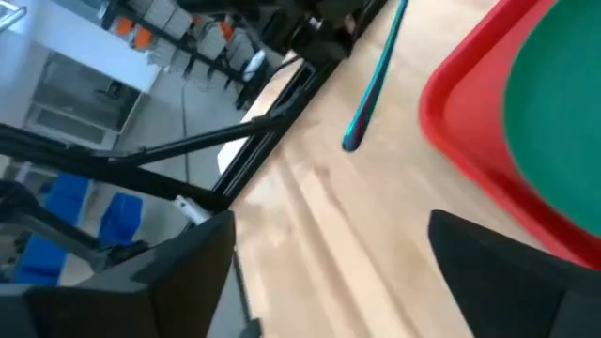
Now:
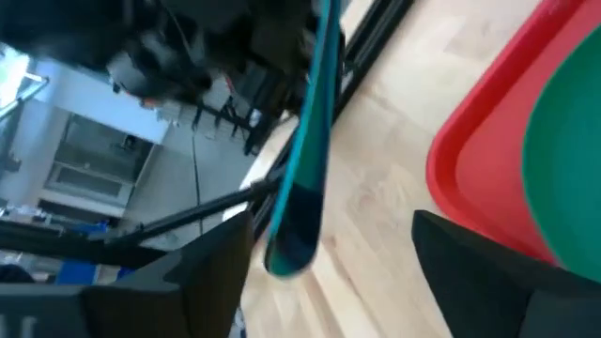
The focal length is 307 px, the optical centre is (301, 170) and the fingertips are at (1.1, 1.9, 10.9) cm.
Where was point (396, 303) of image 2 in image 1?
[379, 220]
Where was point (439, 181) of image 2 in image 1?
[429, 115]
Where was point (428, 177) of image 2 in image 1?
[421, 112]
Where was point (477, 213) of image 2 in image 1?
[464, 148]
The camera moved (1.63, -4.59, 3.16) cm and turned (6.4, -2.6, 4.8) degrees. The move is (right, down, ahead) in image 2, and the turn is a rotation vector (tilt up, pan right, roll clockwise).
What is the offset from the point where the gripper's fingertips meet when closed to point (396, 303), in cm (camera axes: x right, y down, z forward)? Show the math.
In image 1: (379, 220)
Lens distortion: small
Without the rotation = (379, 220) rotated by (-6.4, 2.6, -4.8) degrees = (402, 249)
Parallax in y = 249 - 303 = -54 px
Pixels from centre = 249 - 170 = 79 px
Depth = (focal length × move down - pixels from centre × move ahead) / parallax = (307 × (-4.59) - 79 × 3.16) / (-54) = (-1409.13 - 249.64) / (-54) = -1658.77 / (-54) = 30.7 cm
Right of the camera ≈ 9.6 cm
Down from the camera ≈ 13.5 cm
From the fingertips = (right, down, depth) - fingertips = (9.6, 13.5, 30.7) - (1.1, 1.9, 10.9) = (8.5, 11.6, 19.8) cm
Is that point where the fingertips would close? no
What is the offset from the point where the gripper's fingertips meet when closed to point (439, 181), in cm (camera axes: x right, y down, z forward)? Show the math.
In image 1: (429, 115)
Lens distortion: small
Without the rotation = (429, 115) rotated by (-6.4, 2.6, -4.8) degrees = (440, 138)
Parallax in y = 138 - 181 = -43 px
Pixels from centre = 138 - 170 = -32 px
Depth = (focal length × move down - pixels from centre × move ahead) / parallax = (307 × (-4.59) - (-32) × 3.16) / (-43) = (-1409.13 - (-101.12)) / (-43) = -1308.01 / (-43) = 30.4 cm
Right of the camera = (x - centre x) × depth / focal length = (439 - 301) × 30.4 / 307 = 13.7 cm
Down from the camera = (y - centre y) × depth / focal length = (181 - 170) × 30.4 / 307 = 1.1 cm
From the fingertips = (right, down, depth) - fingertips = (13.7, 1.1, 30.4) - (1.1, 1.9, 10.9) = (12.6, -0.8, 19.5) cm
Is that point where the fingertips would close? no
